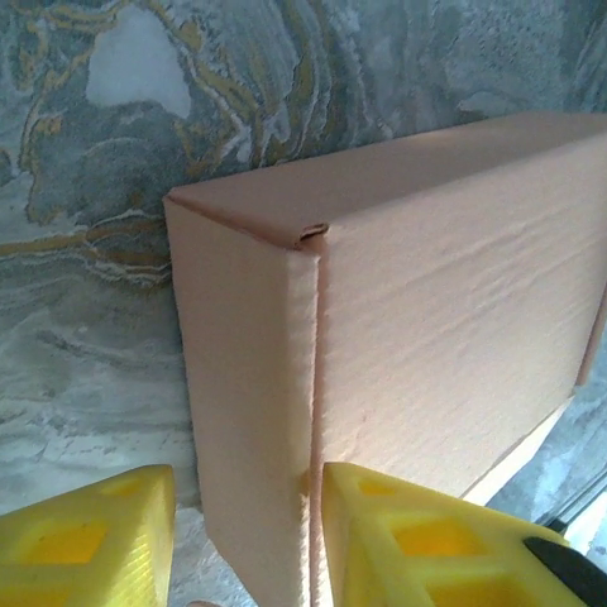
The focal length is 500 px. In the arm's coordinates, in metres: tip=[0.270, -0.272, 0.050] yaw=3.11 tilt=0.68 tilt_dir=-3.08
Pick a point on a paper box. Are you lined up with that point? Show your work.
Paper box: at (393, 302)
Spot straight below the gripper: (151, 406)
Error right in the image ≈ 0.029 m
Error up in the image ≈ 0.033 m
Image right, in the arm's axes = (cos(yaw), sin(yaw)) = (cos(3.11), sin(3.11)) = (-1.000, 0.032)
Image up, in the arm's axes = (-sin(yaw), cos(yaw)) = (-0.032, -1.000)
Move = error right × image right + error up × image up = 0.029 × (-1.000, 0.032) + 0.033 × (-0.032, -1.000) = (-0.030, -0.032) m
New position = tip + move = (0.270, -0.272) + (-0.030, -0.032) = (0.240, -0.304) m
Distance to move = √((-0.030)² + (-0.032)²) = 0.044 m
Lined up (within 0.02 m)? 0.044 ≥ 0.02, so no
